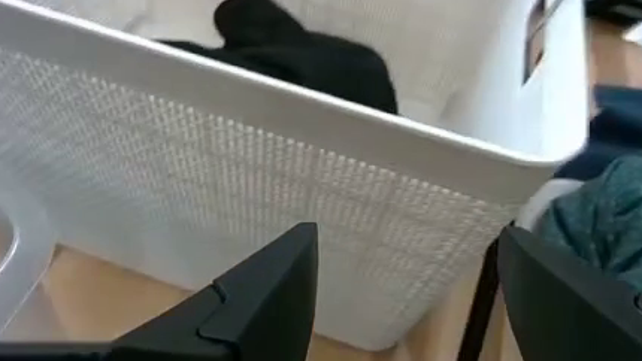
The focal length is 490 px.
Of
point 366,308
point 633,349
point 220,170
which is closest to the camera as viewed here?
point 633,349

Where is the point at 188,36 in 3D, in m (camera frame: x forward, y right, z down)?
(0.610, -0.162, -0.178)

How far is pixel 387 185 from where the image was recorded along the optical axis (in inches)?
7.94

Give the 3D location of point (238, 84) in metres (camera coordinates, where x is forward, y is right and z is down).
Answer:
(0.183, -0.030, -0.036)

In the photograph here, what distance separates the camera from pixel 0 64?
227 mm

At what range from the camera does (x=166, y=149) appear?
237 millimetres

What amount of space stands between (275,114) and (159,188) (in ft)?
0.367

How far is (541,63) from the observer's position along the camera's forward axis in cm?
26.2

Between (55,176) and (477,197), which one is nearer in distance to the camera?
(477,197)

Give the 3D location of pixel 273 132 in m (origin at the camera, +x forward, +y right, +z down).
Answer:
(0.199, -0.019, -0.020)

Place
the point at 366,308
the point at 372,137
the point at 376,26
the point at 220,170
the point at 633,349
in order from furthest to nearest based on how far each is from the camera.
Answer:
the point at 376,26, the point at 366,308, the point at 220,170, the point at 372,137, the point at 633,349

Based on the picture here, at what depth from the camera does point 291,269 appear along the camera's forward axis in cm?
8.3

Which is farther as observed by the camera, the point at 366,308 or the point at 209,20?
the point at 209,20

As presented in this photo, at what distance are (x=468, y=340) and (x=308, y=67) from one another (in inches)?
10.00

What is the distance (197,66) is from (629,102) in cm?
61.2

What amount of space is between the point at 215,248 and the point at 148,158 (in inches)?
3.27

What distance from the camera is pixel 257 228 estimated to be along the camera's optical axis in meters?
0.272

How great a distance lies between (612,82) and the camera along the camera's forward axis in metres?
0.783

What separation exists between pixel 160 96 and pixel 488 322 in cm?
33.0

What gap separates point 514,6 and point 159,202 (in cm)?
33.8

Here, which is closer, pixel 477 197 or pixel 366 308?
pixel 477 197

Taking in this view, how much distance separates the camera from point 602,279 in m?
0.073

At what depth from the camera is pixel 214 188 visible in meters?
0.252
